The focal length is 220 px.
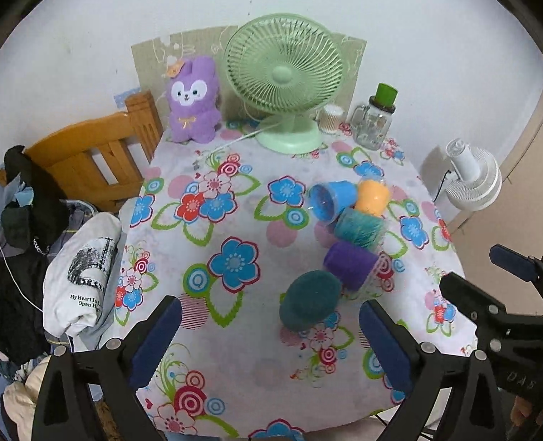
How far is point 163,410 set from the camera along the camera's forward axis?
20.3 cm

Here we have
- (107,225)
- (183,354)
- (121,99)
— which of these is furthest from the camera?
(107,225)

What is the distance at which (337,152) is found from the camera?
529 millimetres

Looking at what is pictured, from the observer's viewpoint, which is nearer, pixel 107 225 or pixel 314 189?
pixel 314 189

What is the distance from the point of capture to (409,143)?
0.699 meters

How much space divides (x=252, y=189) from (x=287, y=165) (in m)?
0.109

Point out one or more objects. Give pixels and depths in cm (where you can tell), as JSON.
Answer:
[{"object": "white fan", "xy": [474, 179]}, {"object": "cotton swab jar", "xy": [331, 118], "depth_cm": 53.6}, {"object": "dark teal cup", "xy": [310, 301], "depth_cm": 21.9}, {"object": "flowered tablecloth", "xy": [231, 208], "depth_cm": 41.3}, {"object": "purple plush toy", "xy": [194, 101], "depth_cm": 43.9}, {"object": "green fan", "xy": [285, 83], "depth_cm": 32.3}]

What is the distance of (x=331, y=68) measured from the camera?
299 mm

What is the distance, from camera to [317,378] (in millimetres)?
252

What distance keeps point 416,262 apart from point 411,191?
20.2 centimetres

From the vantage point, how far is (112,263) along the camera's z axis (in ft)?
1.556

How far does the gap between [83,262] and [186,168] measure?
14.57 inches

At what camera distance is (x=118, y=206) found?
2.463 ft

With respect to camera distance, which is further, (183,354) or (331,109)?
(331,109)

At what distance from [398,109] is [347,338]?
700 millimetres

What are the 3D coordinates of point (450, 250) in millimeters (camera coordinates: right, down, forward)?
(416, 61, 382)

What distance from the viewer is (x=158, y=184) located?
0.440 meters

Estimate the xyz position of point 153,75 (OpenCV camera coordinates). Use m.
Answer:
(-0.307, -0.391, 0.426)
